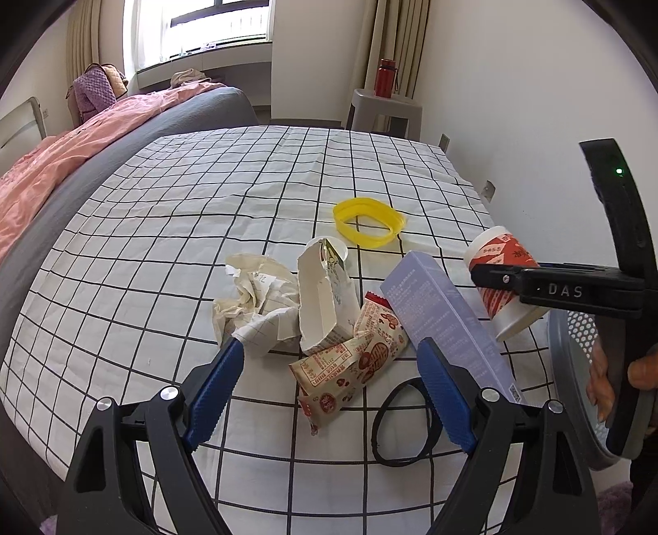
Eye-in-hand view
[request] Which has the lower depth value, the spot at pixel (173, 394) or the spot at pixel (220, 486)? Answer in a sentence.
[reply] The spot at pixel (173, 394) is the nearer one.
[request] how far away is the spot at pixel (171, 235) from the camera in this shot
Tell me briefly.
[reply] Around 248 mm.
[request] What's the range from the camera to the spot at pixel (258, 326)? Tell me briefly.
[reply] Estimated at 140 mm.
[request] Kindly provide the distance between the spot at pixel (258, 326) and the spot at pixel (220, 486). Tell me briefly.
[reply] Roughly 112 mm in a straight line.
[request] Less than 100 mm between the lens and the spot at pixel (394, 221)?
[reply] No
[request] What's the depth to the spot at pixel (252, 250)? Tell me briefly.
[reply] Looks like 241 mm.
